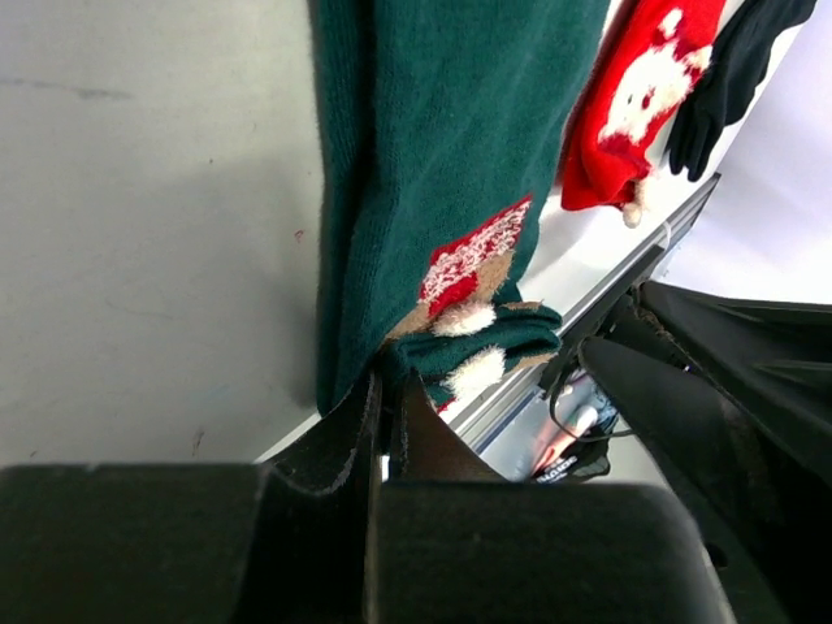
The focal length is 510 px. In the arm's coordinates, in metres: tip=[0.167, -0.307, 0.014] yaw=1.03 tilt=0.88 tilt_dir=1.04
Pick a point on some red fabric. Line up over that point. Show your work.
Red fabric: pixel (607, 143)
Spot straight below the gripper: (375, 362)
Error right in the image ≈ 0.110 m
Error up in the image ≈ 0.027 m
Image right, in the arm's axes = (cos(yaw), sin(yaw)) = (cos(1.03), sin(1.03)) = (0.515, 0.857)
Image up, in the arm's axes = (-sin(yaw), cos(yaw)) = (-0.857, 0.515)
Move = error right × image right + error up × image up = 0.110 × (0.515, 0.857) + 0.027 × (-0.857, 0.515) = (0.034, 0.108) m
Goal = tip + move = (0.167, -0.307) + (0.034, 0.108) = (0.201, -0.199) m
Length of the move = √(0.034² + 0.108²) = 0.113 m
Already lined up (within 0.02 m)? 0.113 ≥ 0.02, so no
